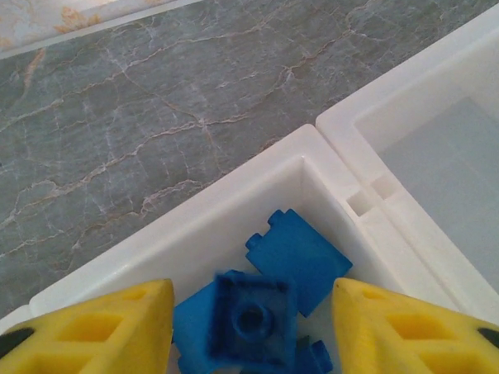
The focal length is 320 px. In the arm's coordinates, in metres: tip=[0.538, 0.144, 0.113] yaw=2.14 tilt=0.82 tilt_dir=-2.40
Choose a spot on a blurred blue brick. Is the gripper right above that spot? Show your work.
Blurred blue brick: pixel (254, 312)
Going straight down, the gripper lands at: (268, 293)
Error right in the picture ≈ -0.005 m
Error up in the picture ≈ -0.006 m
Picture right, in the arm's axes = (cos(yaw), sin(yaw)) = (cos(2.14), sin(2.14)) = (-0.539, 0.842)
Picture up, in the arm's axes = (-sin(yaw), cos(yaw)) = (-0.842, -0.539)
Move = error right * picture right + error up * picture up = -0.005 * (-0.539, 0.842) + (-0.006) * (-0.842, -0.539) = (0.008, -0.001) m
Goal = tip + move = (0.538, 0.144) + (0.008, -0.001) = (0.546, 0.143) m
Distance to move = sqrt(0.008^2 + (-0.001)^2) = 0.008 m
Lined up (within 0.02 m)? 0.008 < 0.02, so yes
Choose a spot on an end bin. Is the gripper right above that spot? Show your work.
End bin: pixel (448, 151)
Going straight down, the gripper lands at: (268, 293)
Error right in the picture ≈ 0.098 m
Error up in the picture ≈ 0.076 m
Picture right, in the arm's axes = (cos(yaw), sin(yaw)) = (cos(2.14), sin(2.14)) = (-0.539, 0.842)
Picture up, in the arm's axes = (-sin(yaw), cos(yaw)) = (-0.842, -0.539)
Move = error right * picture right + error up * picture up = 0.098 * (-0.539, 0.842) + 0.076 * (-0.842, -0.539) = (-0.117, 0.042) m
Goal = tip + move = (0.538, 0.144) + (-0.117, 0.042) = (0.421, 0.186) m
Distance to move = sqrt((-0.117)^2 + 0.042^2) = 0.124 m
Lined up (within 0.02 m)? 0.124 >= 0.02, so no
